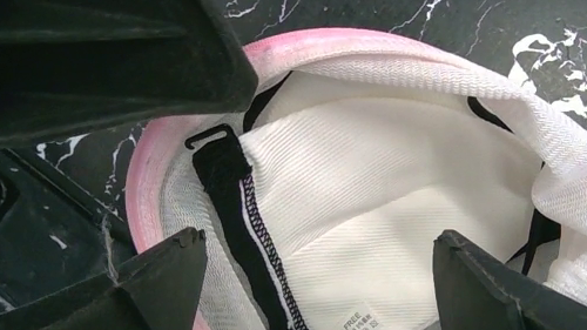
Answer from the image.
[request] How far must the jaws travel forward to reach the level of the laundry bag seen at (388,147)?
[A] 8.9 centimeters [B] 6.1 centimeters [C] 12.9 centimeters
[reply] B
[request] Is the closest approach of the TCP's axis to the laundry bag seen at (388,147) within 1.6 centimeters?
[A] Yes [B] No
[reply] B
